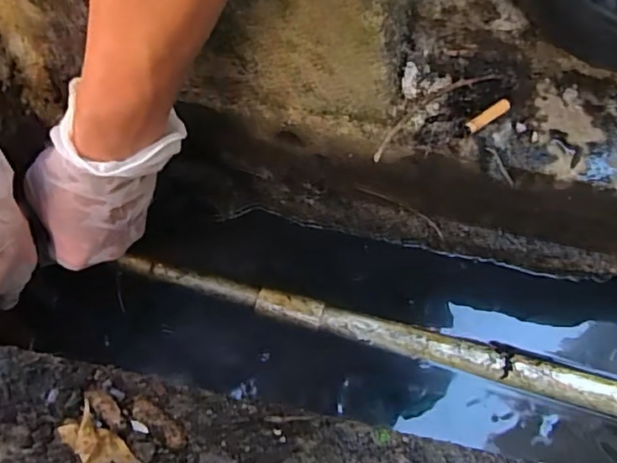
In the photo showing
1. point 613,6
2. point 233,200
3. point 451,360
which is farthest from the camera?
point 233,200

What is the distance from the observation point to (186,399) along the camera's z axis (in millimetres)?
296

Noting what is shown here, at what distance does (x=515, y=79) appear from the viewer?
14.77 inches

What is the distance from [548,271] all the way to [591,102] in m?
0.137

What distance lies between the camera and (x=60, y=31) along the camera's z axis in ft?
1.200

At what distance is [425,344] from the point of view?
0.425 meters

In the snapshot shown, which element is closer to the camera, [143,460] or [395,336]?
[143,460]

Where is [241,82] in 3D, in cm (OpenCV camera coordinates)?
(-4.1, -9.1, 36.1)

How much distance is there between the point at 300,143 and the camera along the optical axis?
38.6 cm

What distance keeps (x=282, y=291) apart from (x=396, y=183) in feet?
0.402

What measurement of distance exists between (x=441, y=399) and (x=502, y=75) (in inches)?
8.94

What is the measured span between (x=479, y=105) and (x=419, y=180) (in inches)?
2.43

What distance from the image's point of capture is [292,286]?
0.463 metres

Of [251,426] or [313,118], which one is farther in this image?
[313,118]

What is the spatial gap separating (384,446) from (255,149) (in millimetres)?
229

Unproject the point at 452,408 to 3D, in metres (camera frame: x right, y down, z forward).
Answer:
(0.105, 0.130, 0.410)

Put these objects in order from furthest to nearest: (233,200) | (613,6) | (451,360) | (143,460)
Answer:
(233,200) → (451,360) → (613,6) → (143,460)

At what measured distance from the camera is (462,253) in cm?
45.1

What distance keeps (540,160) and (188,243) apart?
0.926 ft

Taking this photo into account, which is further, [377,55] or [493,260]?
[493,260]

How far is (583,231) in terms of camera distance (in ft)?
1.322

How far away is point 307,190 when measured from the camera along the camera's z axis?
1.490 ft

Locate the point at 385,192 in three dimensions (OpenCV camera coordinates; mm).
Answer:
(57, -28, 427)
